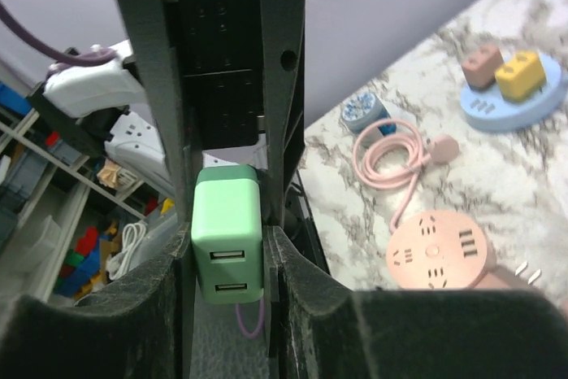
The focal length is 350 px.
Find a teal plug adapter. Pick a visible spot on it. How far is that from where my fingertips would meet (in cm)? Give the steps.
Where the fingertips would meet: at (232, 229), depth ≈ 14.9 cm
Teal plug adapter: at (225, 222), depth ≈ 12.4 cm
Ahead = object depth − fingertip depth = 12.4 − 14.9 = -2.5 cm
Right of the fingertips ≈ -0.1 cm
Down from the fingertips ≈ -0.6 cm
Total distance = √(ahead² + right² + down²) = √((-2.5)² + (-0.1)² + (-0.6)²) = 2.6 cm
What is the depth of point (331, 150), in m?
0.663
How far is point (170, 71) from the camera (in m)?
0.161
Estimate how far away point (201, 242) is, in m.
0.121
